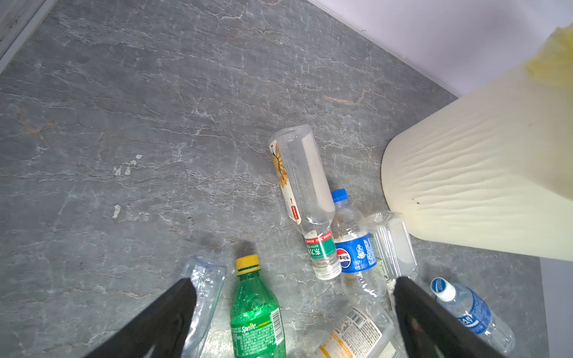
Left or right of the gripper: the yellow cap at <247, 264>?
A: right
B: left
B
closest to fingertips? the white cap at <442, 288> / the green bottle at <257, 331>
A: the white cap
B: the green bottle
B
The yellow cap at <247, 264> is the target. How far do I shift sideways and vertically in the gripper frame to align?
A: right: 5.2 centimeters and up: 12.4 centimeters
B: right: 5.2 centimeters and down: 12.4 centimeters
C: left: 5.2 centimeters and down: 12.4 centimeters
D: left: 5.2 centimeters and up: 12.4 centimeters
C
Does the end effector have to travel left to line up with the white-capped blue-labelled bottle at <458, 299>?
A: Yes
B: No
B
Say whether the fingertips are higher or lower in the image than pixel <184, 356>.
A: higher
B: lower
A
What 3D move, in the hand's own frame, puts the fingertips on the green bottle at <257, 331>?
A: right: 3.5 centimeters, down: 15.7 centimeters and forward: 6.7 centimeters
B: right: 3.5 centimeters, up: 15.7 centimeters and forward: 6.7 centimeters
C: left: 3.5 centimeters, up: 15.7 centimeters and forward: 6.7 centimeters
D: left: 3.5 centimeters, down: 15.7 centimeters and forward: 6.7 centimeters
D
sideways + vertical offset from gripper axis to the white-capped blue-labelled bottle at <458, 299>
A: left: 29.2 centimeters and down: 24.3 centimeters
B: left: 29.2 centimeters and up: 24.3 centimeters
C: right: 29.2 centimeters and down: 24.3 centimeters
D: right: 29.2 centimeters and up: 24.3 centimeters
C
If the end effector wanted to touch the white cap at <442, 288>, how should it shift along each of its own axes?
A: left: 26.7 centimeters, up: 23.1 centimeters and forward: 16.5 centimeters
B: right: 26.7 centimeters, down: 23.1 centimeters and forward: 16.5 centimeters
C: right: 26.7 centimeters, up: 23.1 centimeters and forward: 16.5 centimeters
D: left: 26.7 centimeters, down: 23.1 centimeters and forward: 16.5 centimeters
B
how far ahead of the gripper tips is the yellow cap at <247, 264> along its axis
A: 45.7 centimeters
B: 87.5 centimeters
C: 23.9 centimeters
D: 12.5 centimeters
D
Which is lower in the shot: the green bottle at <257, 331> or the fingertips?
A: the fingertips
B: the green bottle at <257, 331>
B
